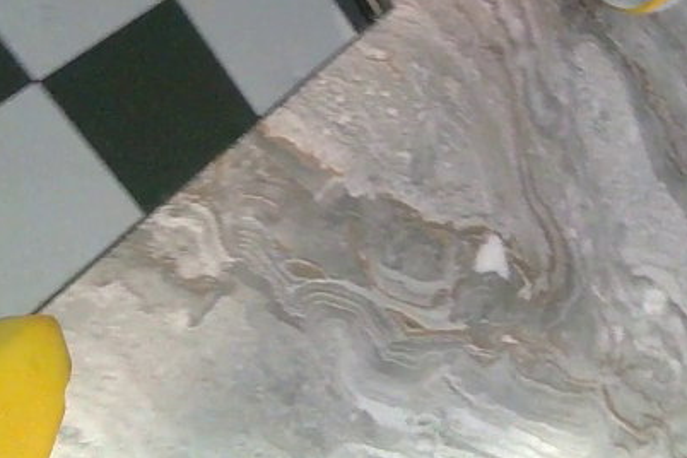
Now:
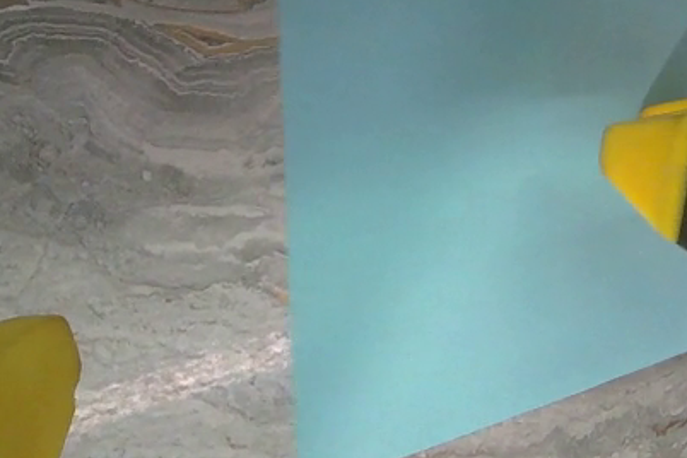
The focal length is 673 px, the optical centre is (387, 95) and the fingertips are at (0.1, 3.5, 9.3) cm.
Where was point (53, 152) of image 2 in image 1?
[309, 387]
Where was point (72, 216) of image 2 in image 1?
[305, 438]
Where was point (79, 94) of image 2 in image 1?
[333, 348]
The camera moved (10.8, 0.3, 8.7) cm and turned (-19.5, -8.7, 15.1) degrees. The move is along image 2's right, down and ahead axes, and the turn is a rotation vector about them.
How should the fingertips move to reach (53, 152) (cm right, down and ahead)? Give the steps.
Same point in image 1: (309, 387)
Lens distortion: small
Without the rotation = (309, 387) rotated by (19.5, 8.7, -15.1) degrees = (457, 140)
Disparity in x = 457 - 53 = 404 px
Pixels from centre = 457 - 387 = 70 px
Depth = (focal length * move right - pixels from centre * move ahead) / disparity = (673 * 10.8 - 70 * 8.7) / 404 = (7268.4 - 609) / 404 = 6659.4 / 404 = 16.5 cm
Right of the camera = (x - centre x) * depth / focal length = (53 - 387) * 16.5 / 673 = -8.2 cm
Down from the camera = (y - centre y) * depth / focal length = (152 - 95) * 16.5 / 673 = 1.4 cm
Offset = (right, down, depth) - fingertips = (-8.2, 1.4, 16.5) - (0.1, 3.5, 9.3) = (-8.3, -2.1, 7.2) cm
Is that point where the fingertips would close? no
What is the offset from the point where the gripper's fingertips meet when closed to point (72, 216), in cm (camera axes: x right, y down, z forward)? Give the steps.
Same point in image 1: (305, 438)
Lens distortion: small
Without the rotation = (305, 438) rotated by (19.5, 8.7, -15.1) degrees = (465, 181)
Disparity in x = 465 - 72 = 393 px
Pixels from centre = 465 - 387 = 78 px
Depth = (focal length * move right - pixels from centre * move ahead) / disparity = (673 * 10.8 - 78 * 8.7) / 393 = (7268.4 - 678.6) / 393 = 6589.8 / 393 = 16.8 cm
Right of the camera = (x - centre x) * depth / focal length = (72 - 387) * 16.8 / 673 = -7.9 cm
Down from the camera = (y - centre y) * depth / focal length = (216 - 95) * 16.8 / 673 = 3.0 cm
Offset = (right, down, depth) - fingertips = (-7.9, 3.0, 16.8) - (0.1, 3.5, 9.3) = (-8.0, -0.5, 7.5) cm
Is that point where the fingertips would close? no
